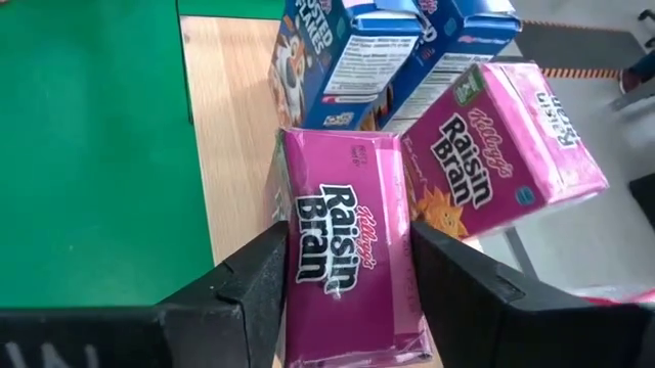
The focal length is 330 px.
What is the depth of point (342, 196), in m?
0.097
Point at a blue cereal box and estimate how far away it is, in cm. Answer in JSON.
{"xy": [346, 40], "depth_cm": 14.6}
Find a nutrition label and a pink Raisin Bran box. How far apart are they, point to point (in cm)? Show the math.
Nutrition label: pixel (374, 55), depth ~ 15.7 cm
Pink Raisin Bran box: pixel (498, 162), depth ~ 14.8 cm
Offset in the image plane ~ 7.5 cm
Depth offset = 15.7 - 14.8 = 0.9 cm
Straight-line distance = sqrt(offset in the image plane**2 + depth offset**2) = sqrt(7.5**2 + 0.9**2) = 7.6 cm
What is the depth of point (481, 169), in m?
0.158
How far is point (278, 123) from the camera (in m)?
0.251
